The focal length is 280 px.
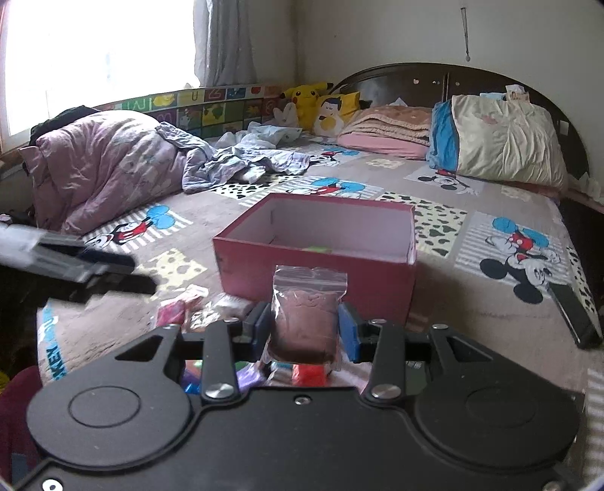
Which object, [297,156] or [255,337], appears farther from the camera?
[297,156]

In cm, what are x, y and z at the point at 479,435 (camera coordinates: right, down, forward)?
(3.4, 3.7, 3.7)

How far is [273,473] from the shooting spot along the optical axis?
0.115 feet

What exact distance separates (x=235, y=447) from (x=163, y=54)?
5.985 feet

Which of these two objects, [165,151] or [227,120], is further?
[227,120]

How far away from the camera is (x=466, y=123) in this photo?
1059 millimetres

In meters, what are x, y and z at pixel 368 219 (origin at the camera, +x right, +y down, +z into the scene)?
(0.119, -0.046, 0.508)

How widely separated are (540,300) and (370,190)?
60.3cm

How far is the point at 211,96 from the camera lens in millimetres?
1493

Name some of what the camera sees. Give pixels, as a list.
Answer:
- black phone (574, 314)

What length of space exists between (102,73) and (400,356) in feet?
5.704

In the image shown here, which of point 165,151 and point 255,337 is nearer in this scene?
point 255,337

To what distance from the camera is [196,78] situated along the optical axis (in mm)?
1394

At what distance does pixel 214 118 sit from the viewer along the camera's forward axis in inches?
63.13

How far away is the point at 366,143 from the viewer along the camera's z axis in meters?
1.397

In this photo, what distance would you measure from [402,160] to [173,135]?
3.360ft

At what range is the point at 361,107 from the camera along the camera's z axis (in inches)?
68.74

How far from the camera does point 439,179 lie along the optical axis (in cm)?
97.0
